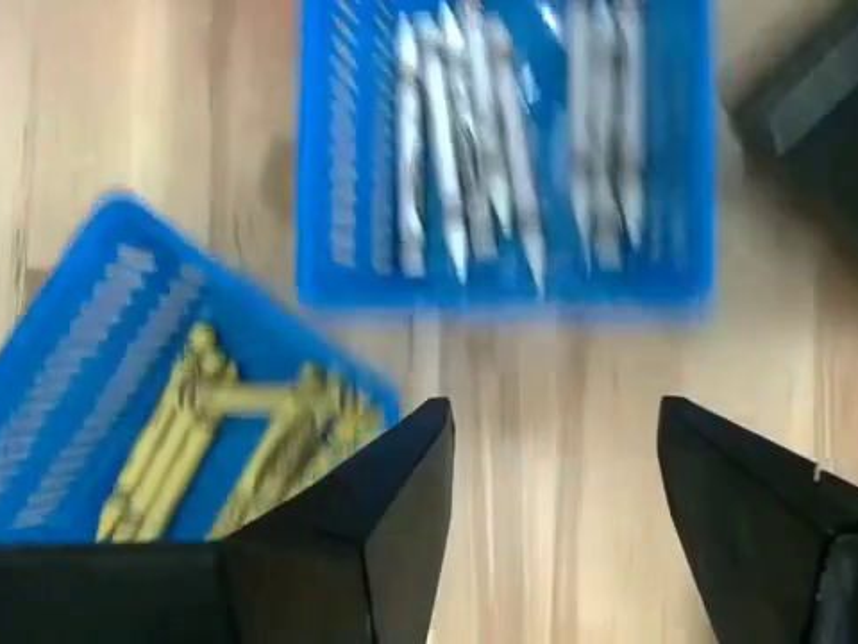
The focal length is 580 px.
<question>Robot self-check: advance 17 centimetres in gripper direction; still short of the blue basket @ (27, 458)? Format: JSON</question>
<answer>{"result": false}</answer>
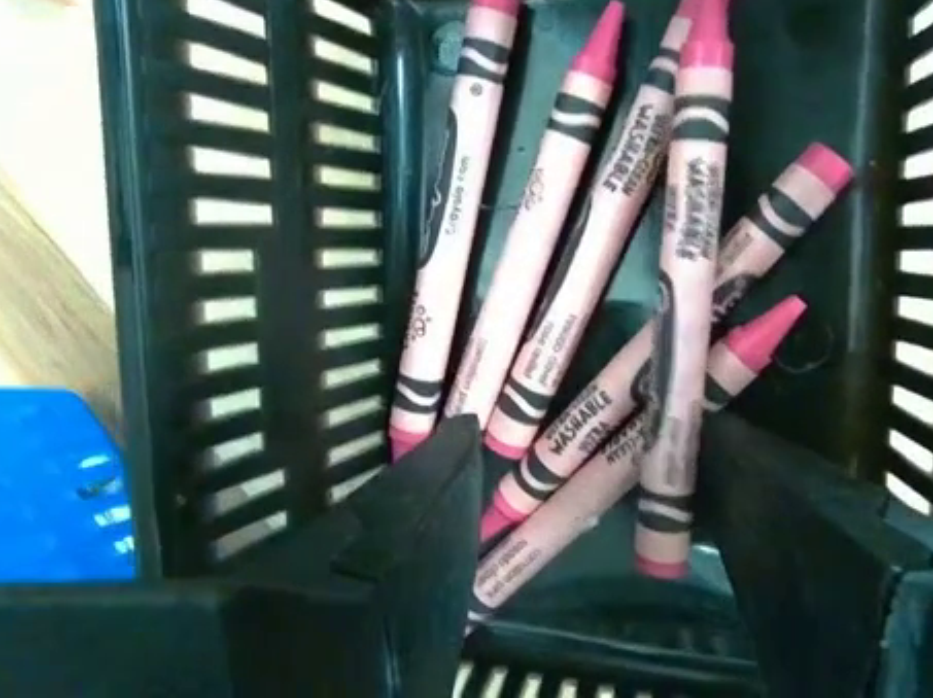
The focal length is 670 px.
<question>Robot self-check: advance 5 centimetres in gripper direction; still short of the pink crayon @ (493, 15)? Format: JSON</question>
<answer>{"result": false}</answer>
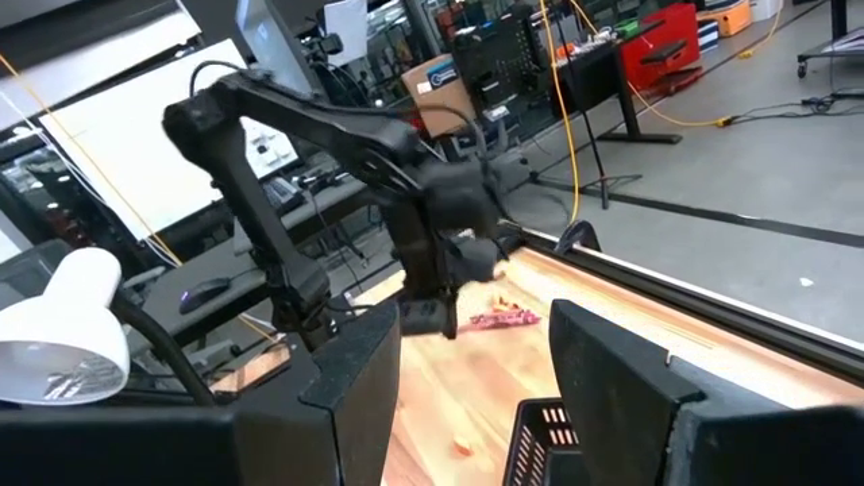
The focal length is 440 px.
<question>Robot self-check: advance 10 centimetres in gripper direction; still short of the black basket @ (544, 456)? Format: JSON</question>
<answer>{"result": true}</answer>
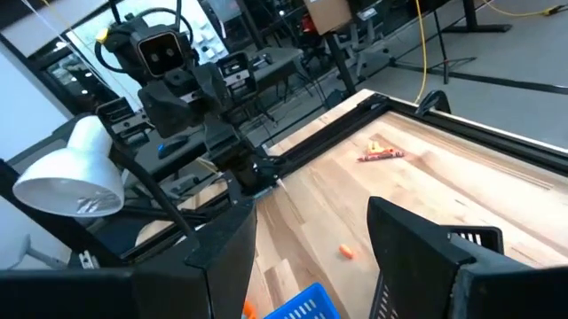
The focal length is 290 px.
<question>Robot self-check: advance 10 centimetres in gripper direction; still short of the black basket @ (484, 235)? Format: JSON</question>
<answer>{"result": true}</answer>
